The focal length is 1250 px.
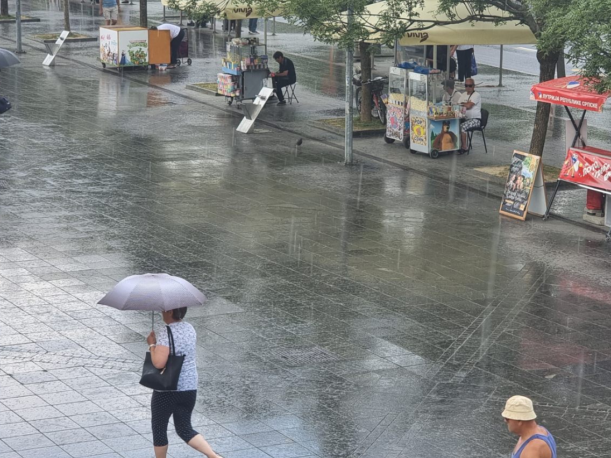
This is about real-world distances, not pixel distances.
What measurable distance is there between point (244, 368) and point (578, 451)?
3.41 meters

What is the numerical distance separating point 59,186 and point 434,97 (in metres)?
7.24

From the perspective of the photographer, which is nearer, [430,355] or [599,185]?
[430,355]

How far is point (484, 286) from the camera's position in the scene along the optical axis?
1522cm

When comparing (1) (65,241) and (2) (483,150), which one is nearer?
(1) (65,241)

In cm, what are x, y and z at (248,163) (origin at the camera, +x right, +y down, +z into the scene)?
(-101, -116, 2221)

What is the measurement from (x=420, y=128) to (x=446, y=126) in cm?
49

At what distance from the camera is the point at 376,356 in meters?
12.6

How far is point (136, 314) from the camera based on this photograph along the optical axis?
13.7 meters

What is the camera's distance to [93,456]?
32.9 feet

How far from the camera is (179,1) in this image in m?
28.2

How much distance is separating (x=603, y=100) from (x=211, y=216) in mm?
5901

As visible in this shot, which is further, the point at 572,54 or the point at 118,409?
the point at 572,54

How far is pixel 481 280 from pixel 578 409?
4.23 metres

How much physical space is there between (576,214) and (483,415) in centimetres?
851

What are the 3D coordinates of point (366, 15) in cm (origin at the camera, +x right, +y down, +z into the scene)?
(107, -377, 2195)

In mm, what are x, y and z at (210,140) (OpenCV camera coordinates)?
(-1846, -1713, 24220)

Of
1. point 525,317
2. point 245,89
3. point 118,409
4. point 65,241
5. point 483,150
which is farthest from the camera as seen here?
point 245,89

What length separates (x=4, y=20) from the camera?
4264cm

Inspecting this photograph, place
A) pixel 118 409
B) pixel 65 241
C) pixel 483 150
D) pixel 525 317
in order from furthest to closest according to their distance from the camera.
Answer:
pixel 483 150, pixel 65 241, pixel 525 317, pixel 118 409

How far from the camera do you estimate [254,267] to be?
15.6 meters

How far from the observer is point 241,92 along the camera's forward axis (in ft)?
92.6

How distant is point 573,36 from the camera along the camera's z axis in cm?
1663
